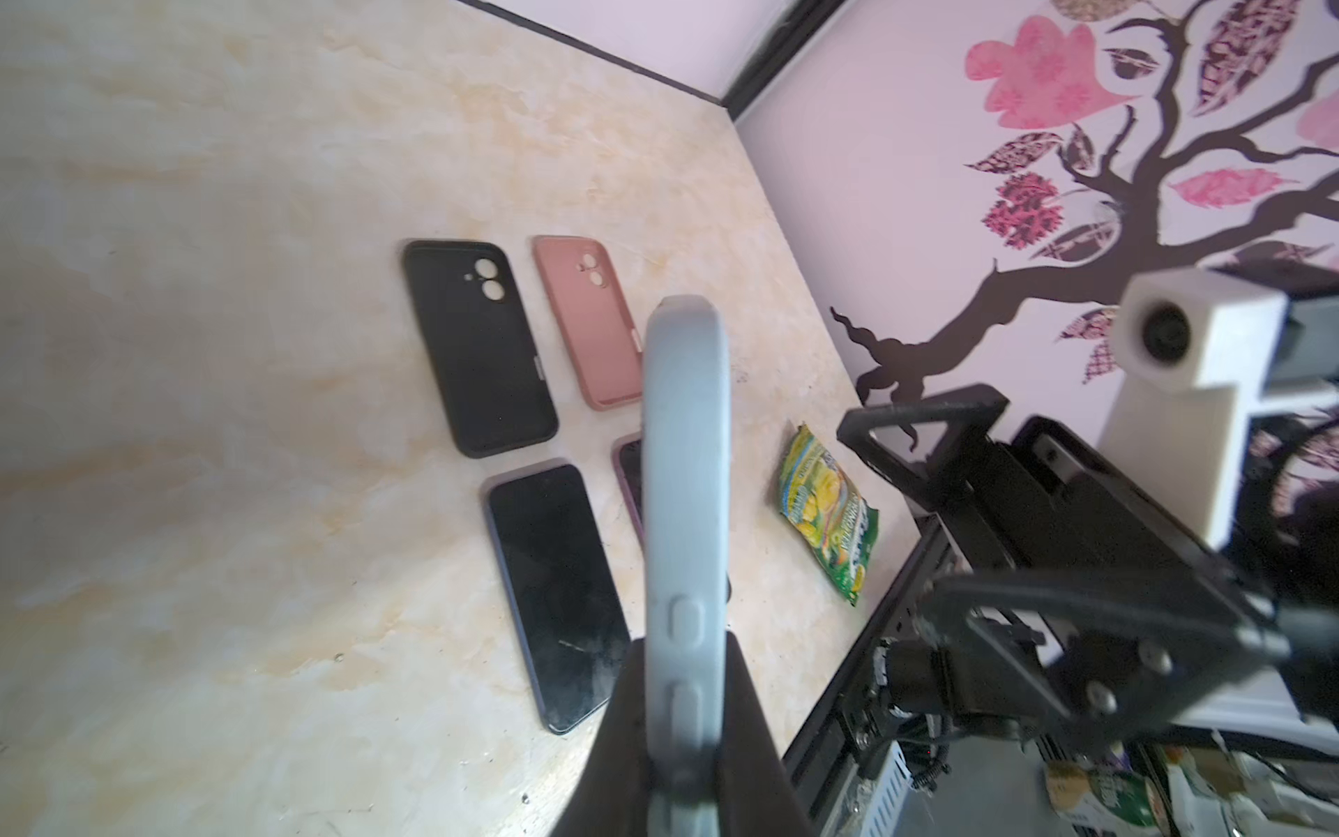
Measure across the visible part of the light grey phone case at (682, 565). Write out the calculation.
Physical size ~ 1.0 cm
Opposite edges: (645, 566), (727, 565)
Apparent size = sqrt((727 - 645)**2 + (566 - 565)**2) = 82 px
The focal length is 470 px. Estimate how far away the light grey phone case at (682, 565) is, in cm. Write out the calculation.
Depth = focal length * physical size / apparent size = 470 * 1.0 / 82 = 5.7 cm
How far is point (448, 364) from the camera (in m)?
0.31
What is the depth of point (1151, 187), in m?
0.53
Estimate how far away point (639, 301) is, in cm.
46.5
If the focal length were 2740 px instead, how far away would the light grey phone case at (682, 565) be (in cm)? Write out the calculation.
Depth = focal length * physical size / apparent size = 2740 * 1.0 / 82 = 33.4 cm
